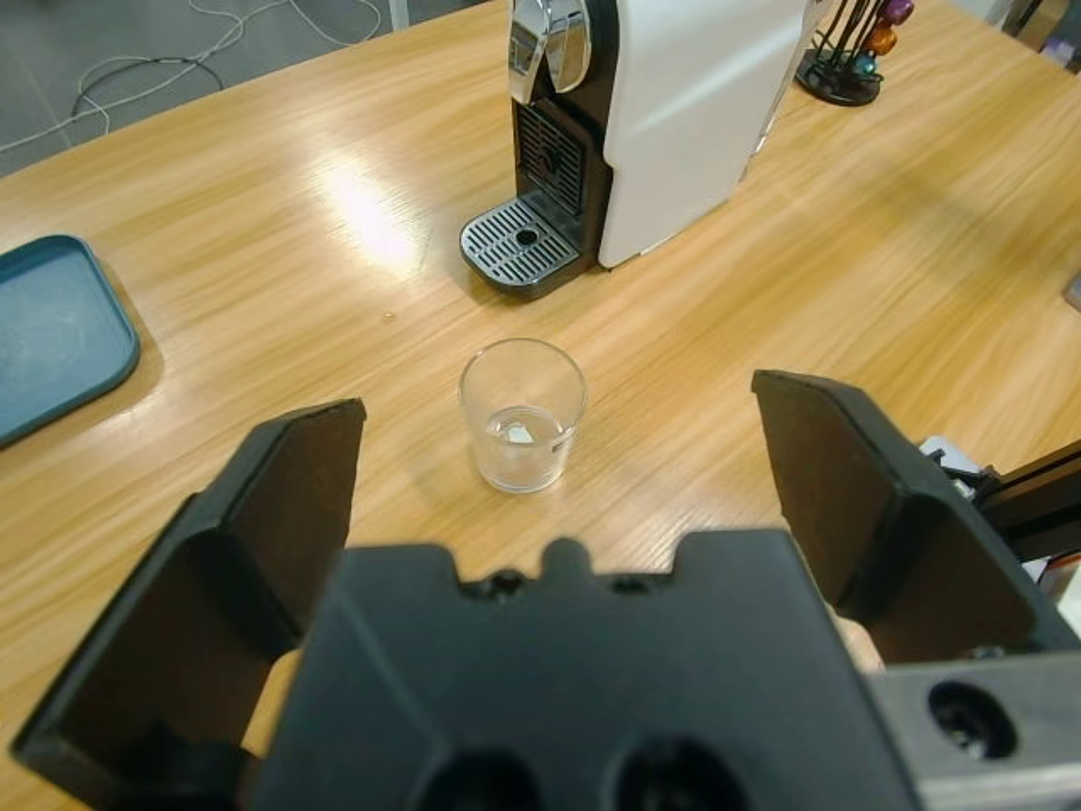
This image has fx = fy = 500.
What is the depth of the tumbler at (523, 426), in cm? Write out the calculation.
True span ≈ 10.0 cm
Endpoints: (523, 338), (523, 492)
Span in pixels = 492 - 338 = 154 px
Depth = focal length × true span / span in pixels = 500 × 10.0 / 154 = 32.5 cm
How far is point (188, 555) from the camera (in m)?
0.070
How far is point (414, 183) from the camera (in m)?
0.464
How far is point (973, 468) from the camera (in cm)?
36.9
